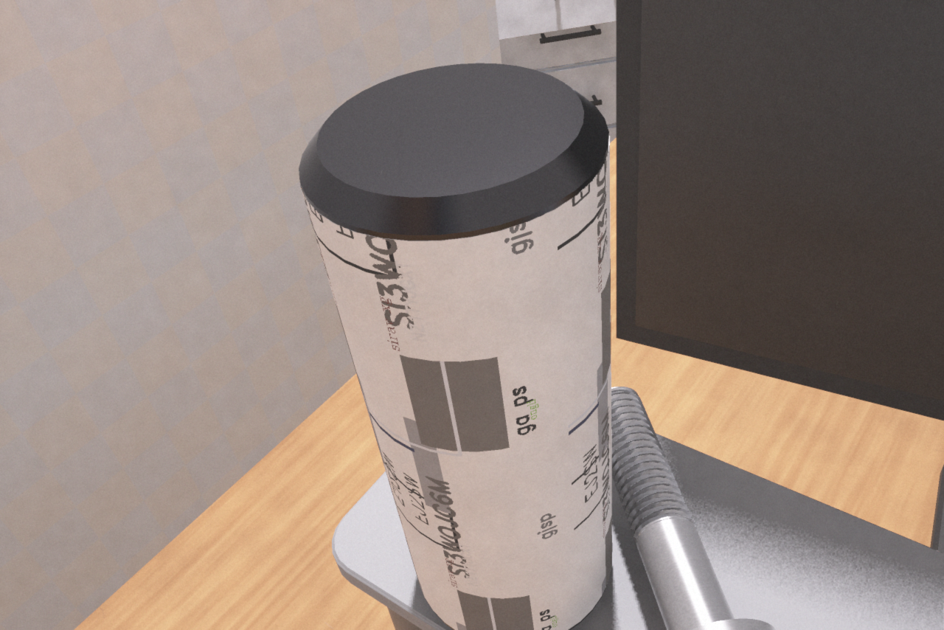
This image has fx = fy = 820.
The bolt at (665, 525) is at a depth of 0.201 metres.
The camera is separated from the can at (479, 328) by 0.132 metres.
The actual distance between the bolt at (665, 525) and the can at (479, 328) is close to 0.097 metres.
Looking at pixel (690, 603) and pixel (397, 322), the one further back is pixel (690, 603).
Of the two, pixel (919, 499) and pixel (662, 274), the one nearest the camera is pixel (662, 274).
Checking pixel (740, 364) against pixel (934, 423), the farther from the camera turns out to be pixel (934, 423).
Pixel (838, 334) sits 0.313 metres from the camera.
A straight line from pixel (838, 334) to pixel (397, 322) would be 0.236 metres long.
